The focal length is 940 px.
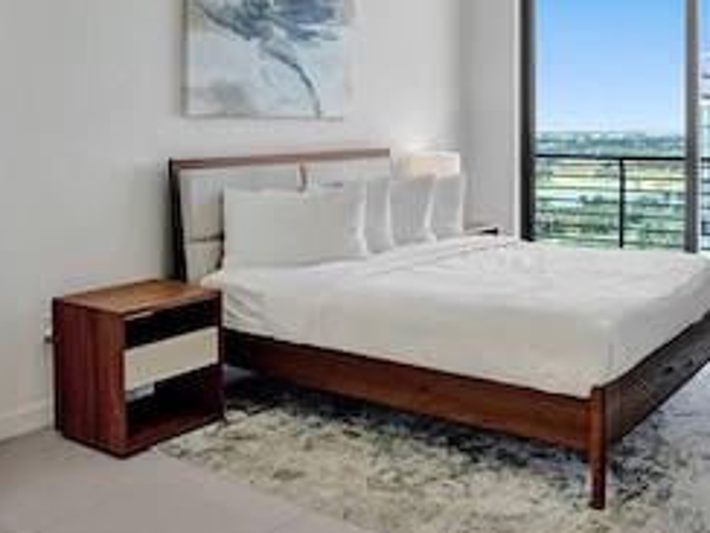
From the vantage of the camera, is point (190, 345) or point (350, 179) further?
point (350, 179)

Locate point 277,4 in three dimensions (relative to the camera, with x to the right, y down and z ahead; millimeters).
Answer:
(-407, -1374, 4764)

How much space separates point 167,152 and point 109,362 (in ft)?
3.83

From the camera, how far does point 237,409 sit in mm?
4153

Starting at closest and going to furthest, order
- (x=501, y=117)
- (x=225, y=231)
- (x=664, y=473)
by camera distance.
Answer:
1. (x=664, y=473)
2. (x=225, y=231)
3. (x=501, y=117)

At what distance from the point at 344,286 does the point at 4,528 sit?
1.51 metres

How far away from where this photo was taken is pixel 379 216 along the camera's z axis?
15.8 ft

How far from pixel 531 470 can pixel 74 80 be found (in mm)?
2332

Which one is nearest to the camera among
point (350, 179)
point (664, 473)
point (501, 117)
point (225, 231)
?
point (664, 473)

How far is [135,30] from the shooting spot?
404 centimetres

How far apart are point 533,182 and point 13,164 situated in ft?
13.0

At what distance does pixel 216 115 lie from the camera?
4.49 metres

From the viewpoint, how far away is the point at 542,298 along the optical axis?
3491 millimetres

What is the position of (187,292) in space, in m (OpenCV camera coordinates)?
(-0.69, 0.09, 3.88)

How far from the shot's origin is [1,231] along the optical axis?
359 centimetres

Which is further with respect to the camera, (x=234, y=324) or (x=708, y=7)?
(x=708, y=7)

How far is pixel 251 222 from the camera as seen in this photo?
13.9 feet

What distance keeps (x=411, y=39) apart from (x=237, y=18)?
1.73 meters

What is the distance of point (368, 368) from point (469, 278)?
2.08 feet

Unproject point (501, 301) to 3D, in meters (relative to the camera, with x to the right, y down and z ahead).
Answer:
(0.51, 0.11, 3.45)

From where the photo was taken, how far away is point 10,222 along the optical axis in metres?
3.61

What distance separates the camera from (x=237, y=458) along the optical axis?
358 cm

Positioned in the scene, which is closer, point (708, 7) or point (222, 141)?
point (222, 141)
